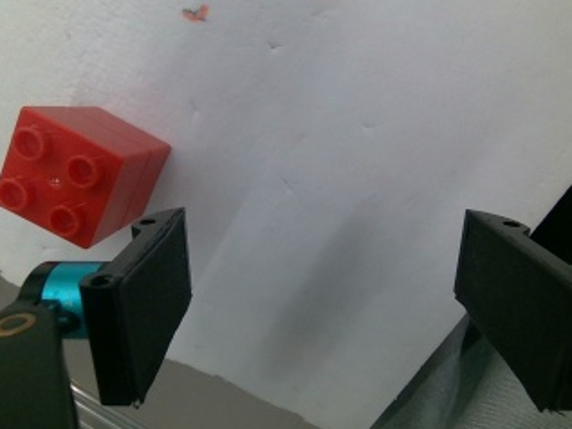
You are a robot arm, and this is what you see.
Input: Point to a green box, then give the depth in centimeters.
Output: I can't find the green box in this picture.
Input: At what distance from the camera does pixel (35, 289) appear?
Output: The camera is separated from pixel (35, 289) by 7.7 centimetres.
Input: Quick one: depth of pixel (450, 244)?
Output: From the viewpoint of this photo, pixel (450, 244) is 14.2 centimetres away.
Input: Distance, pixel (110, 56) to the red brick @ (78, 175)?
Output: The distance of pixel (110, 56) from the red brick @ (78, 175) is about 5.3 centimetres.
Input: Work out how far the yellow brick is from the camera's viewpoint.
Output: I don't see the yellow brick anywhere in the frame.
